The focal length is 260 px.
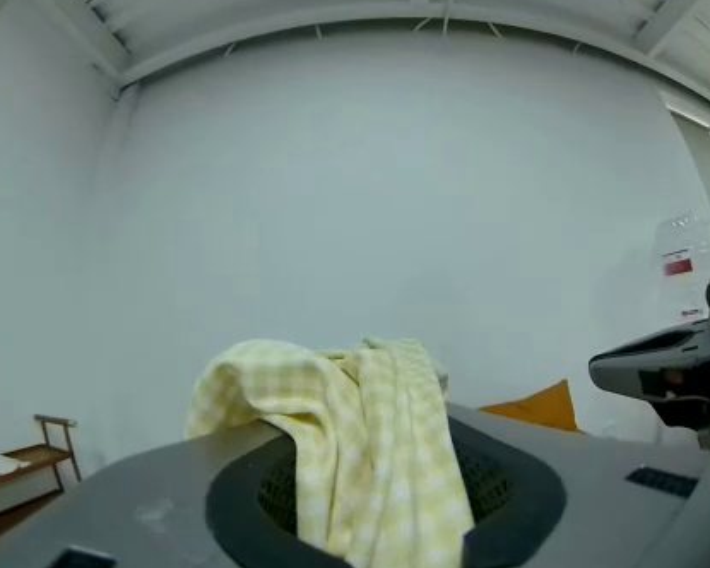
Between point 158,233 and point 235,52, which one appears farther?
point 235,52

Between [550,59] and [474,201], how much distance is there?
1303 millimetres

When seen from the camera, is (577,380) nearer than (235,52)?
Yes

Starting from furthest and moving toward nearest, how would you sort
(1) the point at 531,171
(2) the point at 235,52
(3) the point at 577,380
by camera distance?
(2) the point at 235,52
(1) the point at 531,171
(3) the point at 577,380

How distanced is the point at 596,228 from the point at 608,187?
0.29m

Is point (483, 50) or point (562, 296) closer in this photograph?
point (562, 296)

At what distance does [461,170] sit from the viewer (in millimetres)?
964

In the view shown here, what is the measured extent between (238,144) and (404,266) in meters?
0.91

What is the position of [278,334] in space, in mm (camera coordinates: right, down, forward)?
(-278, 182, 910)

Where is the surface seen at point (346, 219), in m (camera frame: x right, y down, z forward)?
(-0.034, -0.243, 0.958)

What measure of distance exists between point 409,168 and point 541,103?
0.90 meters

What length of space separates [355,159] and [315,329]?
2.255 ft

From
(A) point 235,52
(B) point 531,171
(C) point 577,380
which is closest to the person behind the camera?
(C) point 577,380

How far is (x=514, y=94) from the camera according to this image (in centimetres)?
100.8

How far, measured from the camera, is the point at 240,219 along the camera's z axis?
3.214 ft

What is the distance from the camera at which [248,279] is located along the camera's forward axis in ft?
3.10

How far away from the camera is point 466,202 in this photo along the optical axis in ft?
3.10

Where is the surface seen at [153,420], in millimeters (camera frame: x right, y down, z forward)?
(-866, 582, 889)

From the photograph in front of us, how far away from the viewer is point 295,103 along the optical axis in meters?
1.05

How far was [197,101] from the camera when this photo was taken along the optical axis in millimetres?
1095

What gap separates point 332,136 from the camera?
1.01 metres

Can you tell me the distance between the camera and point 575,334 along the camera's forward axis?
842 mm

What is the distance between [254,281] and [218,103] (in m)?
0.98
